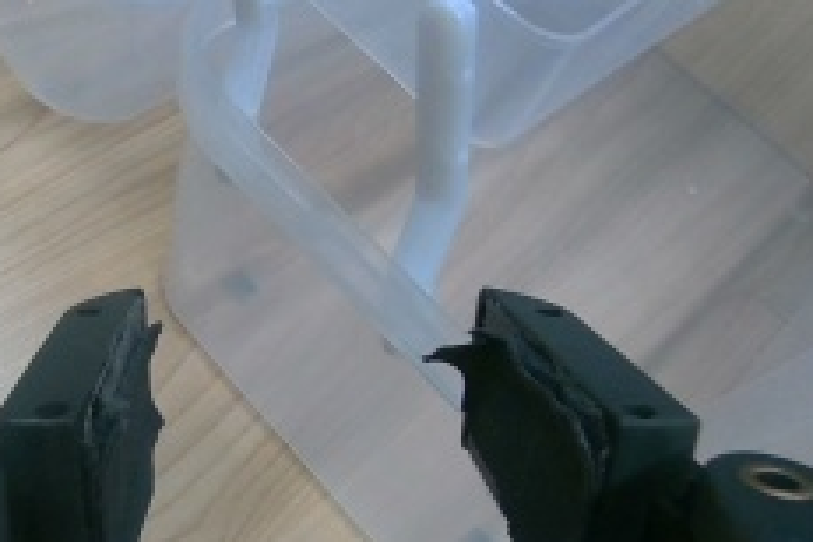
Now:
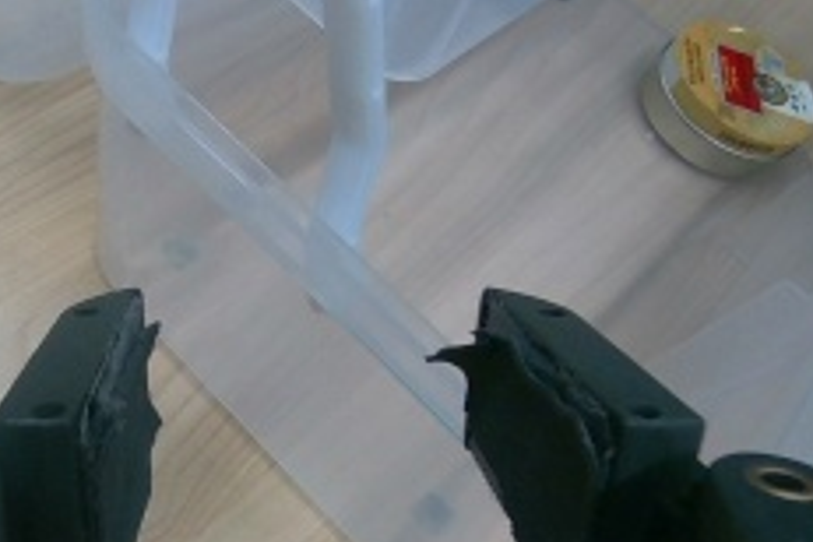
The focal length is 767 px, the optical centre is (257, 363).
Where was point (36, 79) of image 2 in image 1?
[109, 117]
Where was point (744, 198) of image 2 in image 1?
[783, 254]
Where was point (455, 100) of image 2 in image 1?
[504, 149]
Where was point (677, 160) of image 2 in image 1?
[718, 214]
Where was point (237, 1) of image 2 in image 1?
[298, 48]
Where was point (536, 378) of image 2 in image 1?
on the gripper
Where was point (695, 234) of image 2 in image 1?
[735, 286]
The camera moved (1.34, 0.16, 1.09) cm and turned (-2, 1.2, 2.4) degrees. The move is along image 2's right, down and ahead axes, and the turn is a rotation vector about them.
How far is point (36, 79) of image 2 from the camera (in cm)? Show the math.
Same point in image 1: (109, 117)
Lens distortion: small
With the camera's turn undone = (109, 117) rotated by (2, -1.2, -2.4) degrees = (79, 93)
Parallax in x = 79 - 36 = 43 px
Pixels from centre = 79 - 257 = -178 px
Depth = (focal length * move right - pixels from centre * move ahead) / parallax = (767 * 1.34 - (-178) * 1.09) / 43 = (1027.78 - (-194.02)) / 43 = 1221.8 / 43 = 28.4 cm
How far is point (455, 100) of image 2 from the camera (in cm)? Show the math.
Same point in image 1: (504, 149)
Lens distortion: small
With the camera's turn undone = (504, 149) rotated by (2, -1.2, -2.4) degrees = (479, 111)
Parallax in x = 479 - 455 = 24 px
Pixels from centre = 479 - 257 = 222 px
Depth = (focal length * move right - pixels from centre * move ahead) / parallax = (767 * 1.34 - 222 * 1.09) / 24 = (1027.78 - 241.98) / 24 = 785.8 / 24 = 32.7 cm
